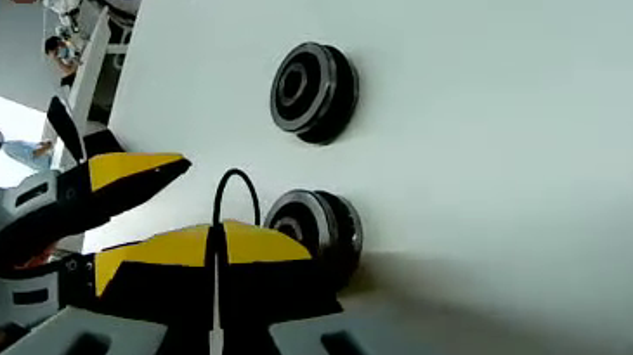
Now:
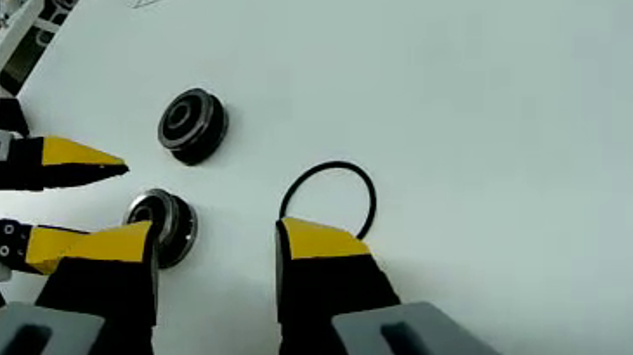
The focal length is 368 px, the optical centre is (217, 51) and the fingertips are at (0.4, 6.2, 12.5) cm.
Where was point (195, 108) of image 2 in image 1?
[310, 68]
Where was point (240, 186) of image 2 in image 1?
[393, 151]
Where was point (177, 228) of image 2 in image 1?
[337, 231]
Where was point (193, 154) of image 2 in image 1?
[327, 129]
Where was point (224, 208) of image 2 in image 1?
[384, 187]
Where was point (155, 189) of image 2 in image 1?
[292, 191]
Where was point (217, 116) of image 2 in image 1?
[343, 70]
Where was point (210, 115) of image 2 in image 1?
[334, 70]
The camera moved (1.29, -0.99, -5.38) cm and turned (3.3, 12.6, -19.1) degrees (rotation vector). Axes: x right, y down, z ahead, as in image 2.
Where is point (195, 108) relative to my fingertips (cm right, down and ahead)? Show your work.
Match in image 1: (310, 68)
Lens distortion: too large to triangulate
Depth ~ 21.2 cm
Right of the camera = (x - centre x) * depth / focal length = (195 - 217) * 21.2 / 368 = -1.3 cm
Down from the camera = (y - centre y) * depth / focal length = (108 - 51) * 21.2 / 368 = 3.3 cm
Offset = (right, down, depth) - fingertips = (-1.3, 3.3, 21.2) - (0.4, 6.2, 12.5) = (-1.7, -2.9, 8.7) cm
Is that point where the fingertips would close? no
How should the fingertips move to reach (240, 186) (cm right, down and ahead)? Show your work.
Match in image 1: (393, 151)
Lens distortion: too large to triangulate
Depth ~ 17.8 cm
Right of the camera ~ 1.2 cm
Down from the camera ~ 6.9 cm
Offset = (right, down, depth) - fingertips = (1.2, 6.9, 17.8) - (0.4, 6.2, 12.5) = (0.8, 0.7, 5.3) cm
Is that point where the fingertips would close? no
